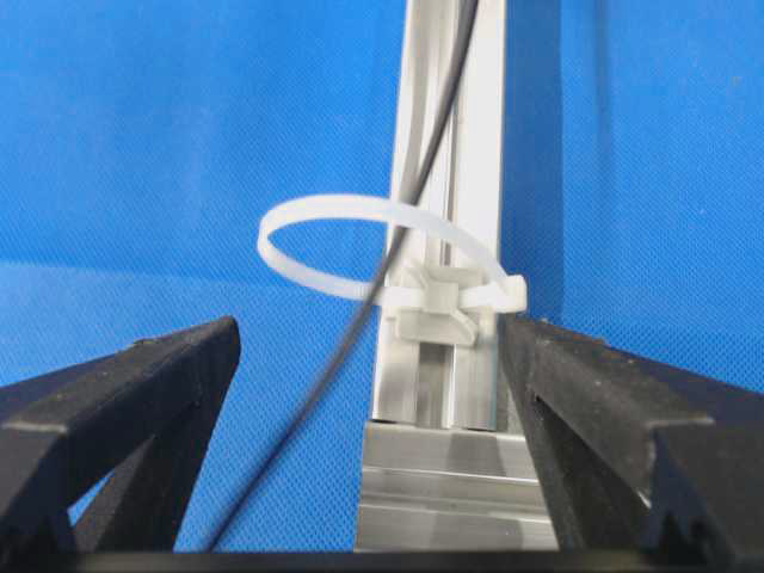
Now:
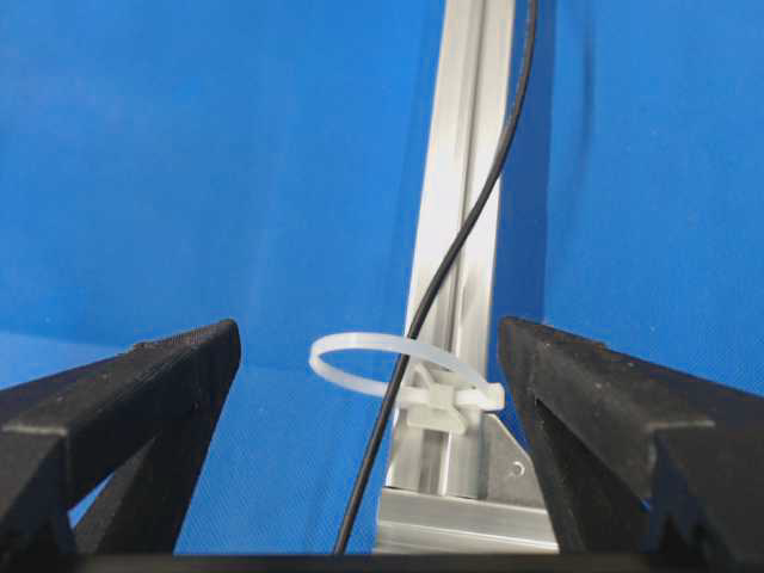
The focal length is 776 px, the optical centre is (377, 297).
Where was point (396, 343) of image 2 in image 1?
[382, 209]
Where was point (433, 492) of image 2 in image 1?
[435, 425]
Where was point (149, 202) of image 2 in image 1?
[55, 79]
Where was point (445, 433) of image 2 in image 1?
[449, 346]
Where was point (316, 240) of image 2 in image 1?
[271, 119]
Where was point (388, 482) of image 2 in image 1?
[376, 414]
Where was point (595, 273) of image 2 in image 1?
[625, 147]
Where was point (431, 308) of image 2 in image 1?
[422, 187]
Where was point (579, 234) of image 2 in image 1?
[603, 100]
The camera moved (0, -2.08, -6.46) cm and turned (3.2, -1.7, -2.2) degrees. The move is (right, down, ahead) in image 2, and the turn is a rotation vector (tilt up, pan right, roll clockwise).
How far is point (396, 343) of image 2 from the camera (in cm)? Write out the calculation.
In image 1: (382, 209)
Lens distortion: small
Corrected for the turn = (382, 209) rotated by (-3.2, 1.7, 2.2) degrees = (407, 253)
Disparity in y = 253 − 343 = -90 px
Pixels from centre = 253 − 297 = -44 px
Depth = (focal length × move down − pixels from centre × move ahead) ÷ disparity = (776 × (-2.08) − (-44) × (-6.46)) ÷ (-90) = (-1614.08 − 284.24) ÷ (-90) = -1898.32 ÷ (-90) = 21.1 cm
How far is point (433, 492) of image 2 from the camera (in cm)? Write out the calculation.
In image 1: (435, 425)
Lens distortion: small
Corrected for the turn = (435, 425) rotated by (-3.2, 1.7, 2.2) degrees = (453, 473)
Disparity in x = 453 − 433 = 20 px
Pixels from centre = 453 − 377 = 76 px
Depth = (focal length × move right − pixels from centre × move ahead) ÷ disparity = (776 × 0 − 76 × (-6.46)) ÷ 20 = (0 − (-490.96)) ÷ 20 = 490.96 ÷ 20 = 24.5 cm
